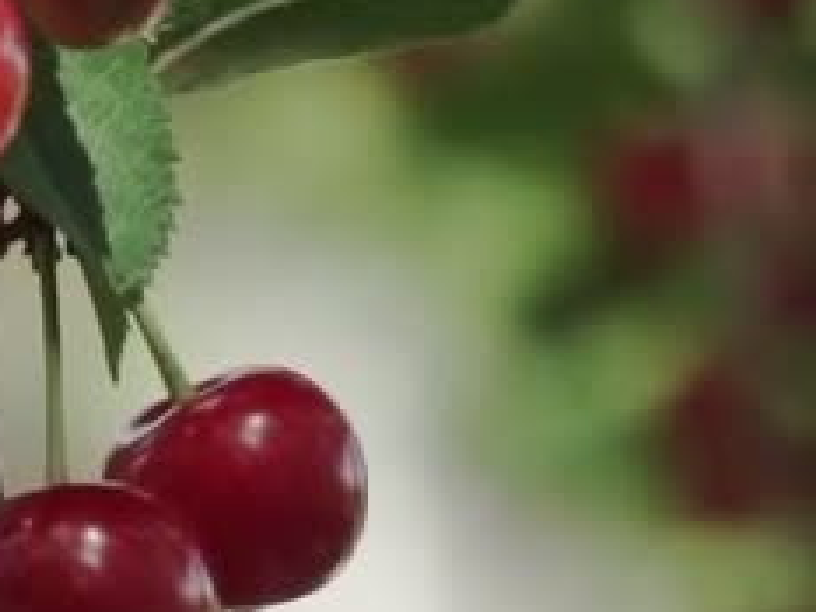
### Longest visible extent of the thin green stalk near (x=54, y=361), in mm? A rough figure will do. Write numbers in words.
nineteen millimetres

